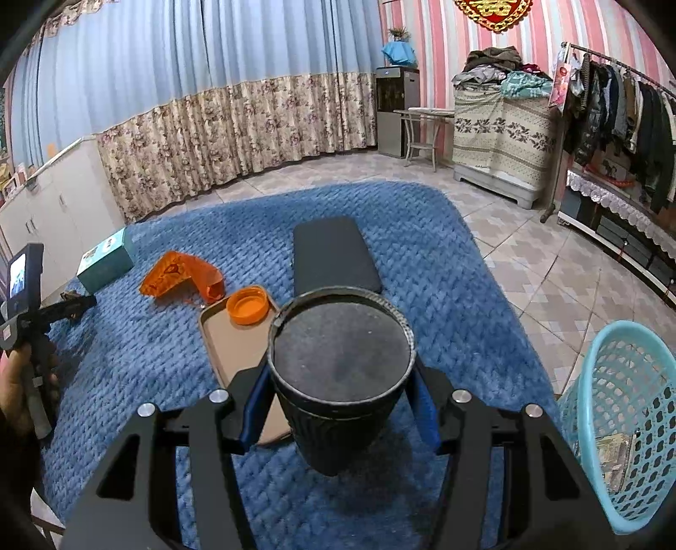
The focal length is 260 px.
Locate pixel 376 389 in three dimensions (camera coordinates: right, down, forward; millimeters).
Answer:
(12, 37, 81)

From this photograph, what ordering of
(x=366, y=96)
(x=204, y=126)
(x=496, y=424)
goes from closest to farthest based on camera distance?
1. (x=496, y=424)
2. (x=204, y=126)
3. (x=366, y=96)

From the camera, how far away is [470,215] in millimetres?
1415

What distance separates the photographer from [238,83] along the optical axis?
1704mm

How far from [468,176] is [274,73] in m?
1.970

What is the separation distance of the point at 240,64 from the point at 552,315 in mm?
2777

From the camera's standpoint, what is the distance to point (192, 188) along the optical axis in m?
1.982

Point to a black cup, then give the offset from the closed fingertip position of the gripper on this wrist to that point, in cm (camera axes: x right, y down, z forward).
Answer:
(339,380), offset (-0.1, -0.2, -4.7)

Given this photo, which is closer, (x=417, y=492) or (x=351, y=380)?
(x=351, y=380)

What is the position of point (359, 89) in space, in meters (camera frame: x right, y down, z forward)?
(0.216, -2.030, 2.285)

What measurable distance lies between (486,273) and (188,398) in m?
0.313

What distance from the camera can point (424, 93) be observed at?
2126 millimetres

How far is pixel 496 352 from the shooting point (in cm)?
17.9

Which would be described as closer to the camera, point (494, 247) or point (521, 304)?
point (521, 304)

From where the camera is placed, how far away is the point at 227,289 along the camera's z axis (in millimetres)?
268

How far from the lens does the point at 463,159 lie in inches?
68.80

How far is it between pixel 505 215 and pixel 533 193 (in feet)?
1.249

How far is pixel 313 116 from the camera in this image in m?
2.289
